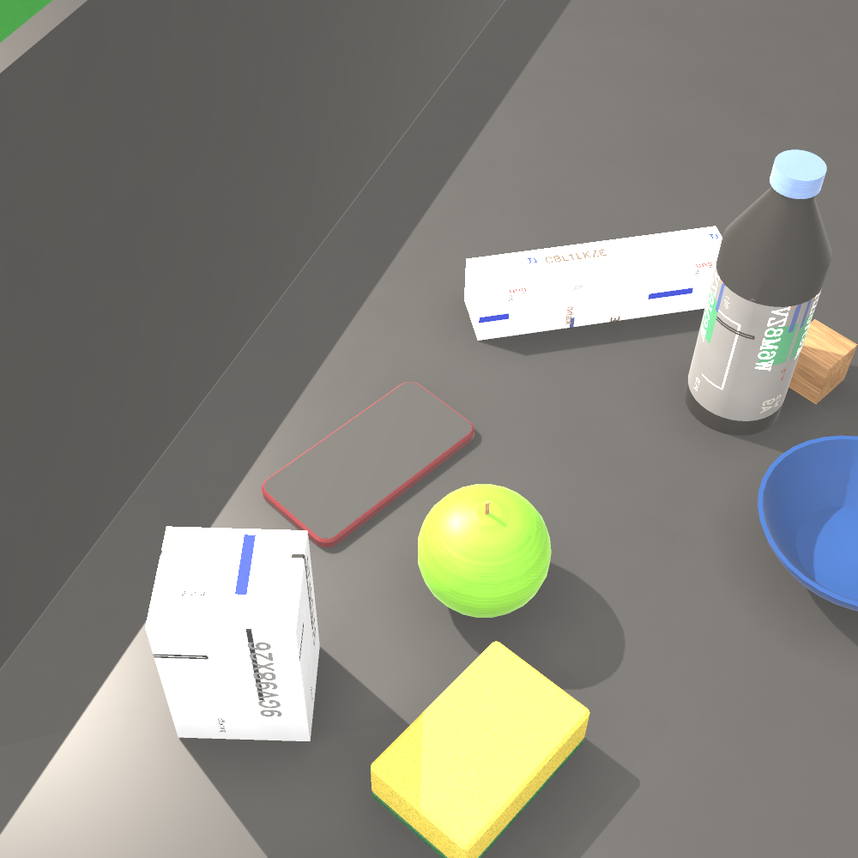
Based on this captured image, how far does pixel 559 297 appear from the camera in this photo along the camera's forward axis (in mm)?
882

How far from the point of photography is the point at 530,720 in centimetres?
65.6

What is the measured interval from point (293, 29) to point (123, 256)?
28.1 cm

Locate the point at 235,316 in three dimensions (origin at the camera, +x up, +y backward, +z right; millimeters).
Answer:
(103, -1117, -177)

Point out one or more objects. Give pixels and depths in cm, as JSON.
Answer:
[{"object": "block", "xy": [821, 362], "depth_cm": 83.8}]

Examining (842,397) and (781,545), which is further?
(842,397)

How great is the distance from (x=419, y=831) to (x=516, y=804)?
0.176 feet

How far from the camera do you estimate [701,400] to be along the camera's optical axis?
835mm

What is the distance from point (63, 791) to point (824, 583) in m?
0.464

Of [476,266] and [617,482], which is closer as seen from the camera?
[617,482]

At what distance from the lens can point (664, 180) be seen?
1028 millimetres

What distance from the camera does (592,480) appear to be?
0.812m

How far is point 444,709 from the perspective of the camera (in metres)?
0.660

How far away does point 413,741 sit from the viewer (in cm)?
64.7

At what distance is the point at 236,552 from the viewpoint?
0.629 m

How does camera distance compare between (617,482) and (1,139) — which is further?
(617,482)

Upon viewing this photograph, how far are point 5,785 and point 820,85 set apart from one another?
2.974 ft

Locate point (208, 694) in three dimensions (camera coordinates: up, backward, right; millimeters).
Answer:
(-141, -647, -117)
